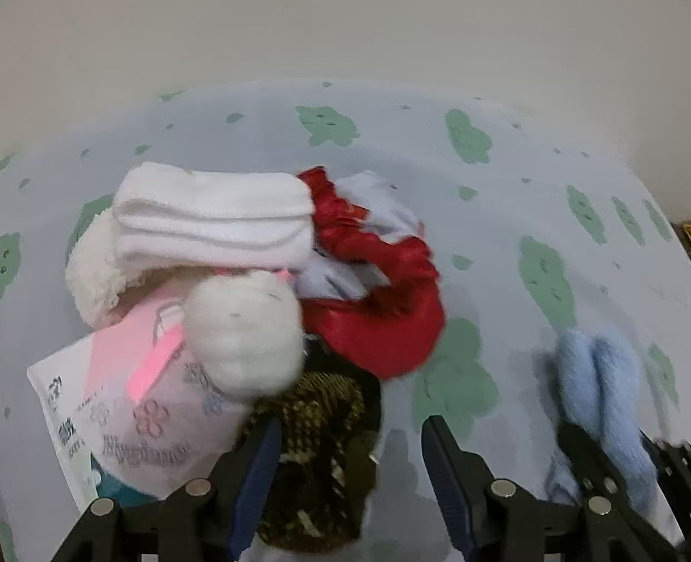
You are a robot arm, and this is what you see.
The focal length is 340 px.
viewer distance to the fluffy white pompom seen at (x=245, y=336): 9 centimetres
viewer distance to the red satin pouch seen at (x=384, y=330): 12 centimetres
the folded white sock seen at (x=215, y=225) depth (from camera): 10 centimetres
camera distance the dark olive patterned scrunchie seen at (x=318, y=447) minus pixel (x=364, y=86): -16 centimetres
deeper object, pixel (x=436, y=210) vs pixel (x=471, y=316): pixel (x=436, y=210)
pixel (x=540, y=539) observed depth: 5 centimetres
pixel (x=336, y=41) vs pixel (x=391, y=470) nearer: pixel (x=391, y=470)
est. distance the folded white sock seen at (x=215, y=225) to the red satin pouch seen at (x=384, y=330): 7 centimetres
